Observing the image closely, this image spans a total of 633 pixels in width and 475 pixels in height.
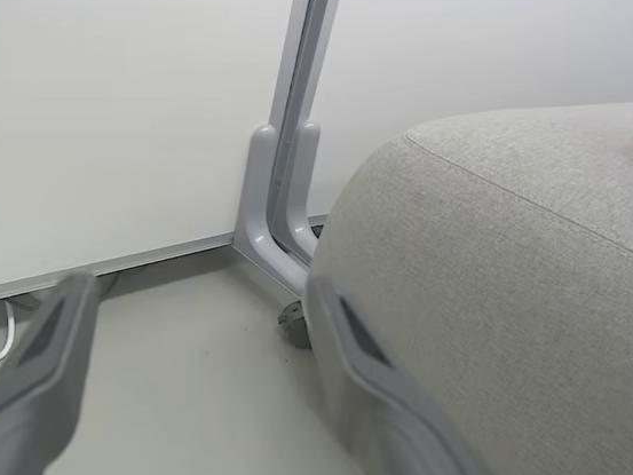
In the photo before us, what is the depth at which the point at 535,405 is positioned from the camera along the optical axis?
410 millimetres

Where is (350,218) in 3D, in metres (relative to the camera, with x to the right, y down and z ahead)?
(0.031, -0.018, 0.540)

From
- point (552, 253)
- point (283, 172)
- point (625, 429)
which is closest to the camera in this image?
point (625, 429)

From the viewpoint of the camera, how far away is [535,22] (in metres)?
1.030

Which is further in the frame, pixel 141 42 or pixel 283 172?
pixel 283 172

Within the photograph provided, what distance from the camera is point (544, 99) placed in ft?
3.931

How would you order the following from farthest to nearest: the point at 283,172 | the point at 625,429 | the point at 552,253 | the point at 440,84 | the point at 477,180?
the point at 440,84
the point at 283,172
the point at 477,180
the point at 552,253
the point at 625,429

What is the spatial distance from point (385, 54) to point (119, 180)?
42.6 centimetres

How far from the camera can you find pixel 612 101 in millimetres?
1407

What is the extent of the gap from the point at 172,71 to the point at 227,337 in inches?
13.48

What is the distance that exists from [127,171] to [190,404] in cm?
28.0

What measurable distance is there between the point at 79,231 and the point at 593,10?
3.350 feet

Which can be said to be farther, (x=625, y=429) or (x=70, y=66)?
(x=70, y=66)

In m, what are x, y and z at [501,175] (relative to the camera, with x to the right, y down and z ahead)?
(0.139, -0.047, 0.456)

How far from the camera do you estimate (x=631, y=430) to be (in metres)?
0.365

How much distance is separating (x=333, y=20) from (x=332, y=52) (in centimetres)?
4.4

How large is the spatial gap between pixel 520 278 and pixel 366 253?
0.141 m

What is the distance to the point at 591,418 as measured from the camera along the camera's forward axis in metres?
0.382

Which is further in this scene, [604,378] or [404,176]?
[404,176]

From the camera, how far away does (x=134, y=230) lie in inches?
26.92

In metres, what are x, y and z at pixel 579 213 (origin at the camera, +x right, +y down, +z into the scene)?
(0.177, -0.016, 0.414)

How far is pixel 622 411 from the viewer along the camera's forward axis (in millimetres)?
369

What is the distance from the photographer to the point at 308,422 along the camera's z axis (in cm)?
63.5
